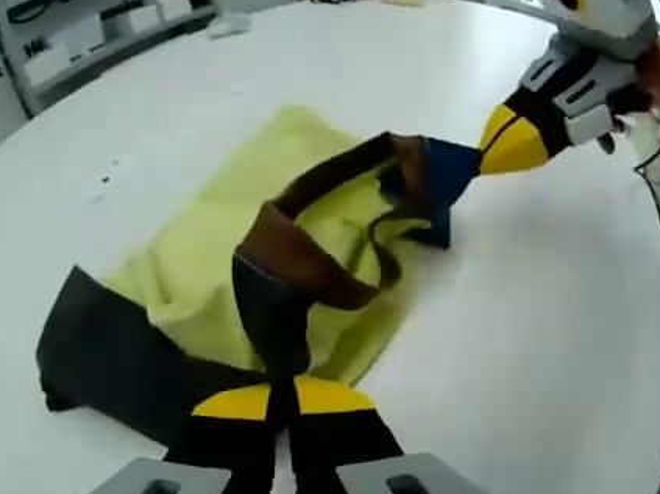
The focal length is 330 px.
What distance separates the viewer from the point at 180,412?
0.138 m

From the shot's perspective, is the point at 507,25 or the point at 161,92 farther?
the point at 507,25

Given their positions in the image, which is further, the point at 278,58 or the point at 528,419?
the point at 278,58

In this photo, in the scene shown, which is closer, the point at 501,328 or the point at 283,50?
the point at 501,328

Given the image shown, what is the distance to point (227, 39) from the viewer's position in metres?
0.711

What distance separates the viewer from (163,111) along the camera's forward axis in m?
0.420

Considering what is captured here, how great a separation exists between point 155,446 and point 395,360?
0.145m

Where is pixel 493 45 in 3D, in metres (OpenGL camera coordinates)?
(0.413, 0.467, -0.619)

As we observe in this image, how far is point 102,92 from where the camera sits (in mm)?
556

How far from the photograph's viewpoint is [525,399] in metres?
0.154

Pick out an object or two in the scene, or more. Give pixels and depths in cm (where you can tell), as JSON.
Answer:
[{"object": "brown trim band", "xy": [303, 264]}, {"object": "white round table", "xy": [532, 352], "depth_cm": 17.2}]

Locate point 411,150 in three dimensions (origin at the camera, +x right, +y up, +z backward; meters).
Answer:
(0.045, 0.052, -0.172)

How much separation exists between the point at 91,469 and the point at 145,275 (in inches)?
5.40

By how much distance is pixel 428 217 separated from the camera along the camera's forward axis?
0.642ft

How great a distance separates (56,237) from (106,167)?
0.385 feet

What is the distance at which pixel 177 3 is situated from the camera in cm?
162.9

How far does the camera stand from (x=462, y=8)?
105.6 centimetres

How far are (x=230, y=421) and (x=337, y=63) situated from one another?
0.557 m
